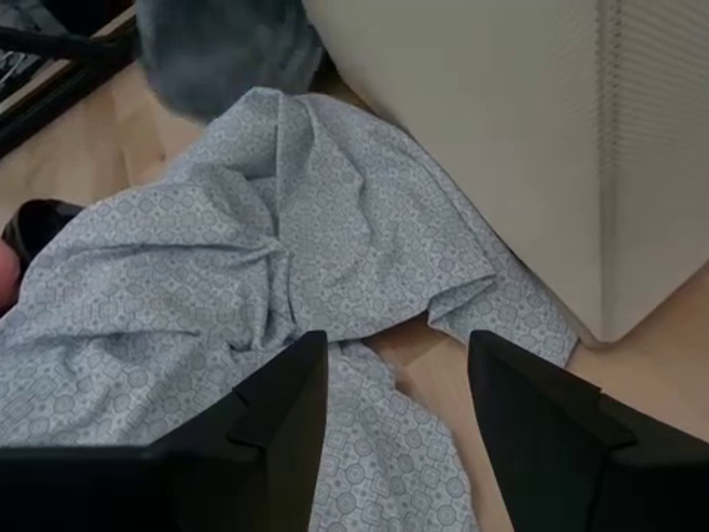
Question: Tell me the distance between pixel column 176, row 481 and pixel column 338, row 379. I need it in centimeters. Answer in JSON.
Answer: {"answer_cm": 17.8}

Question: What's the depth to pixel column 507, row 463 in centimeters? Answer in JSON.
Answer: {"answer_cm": 8.5}

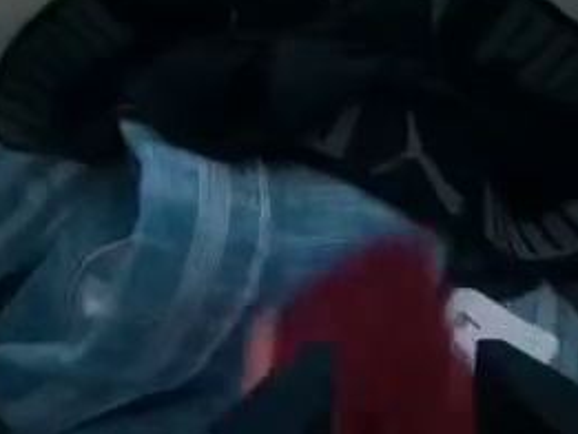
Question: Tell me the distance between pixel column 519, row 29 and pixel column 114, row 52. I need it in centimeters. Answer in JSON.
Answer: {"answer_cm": 14.5}

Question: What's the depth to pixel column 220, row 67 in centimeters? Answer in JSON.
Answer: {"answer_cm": 22.1}

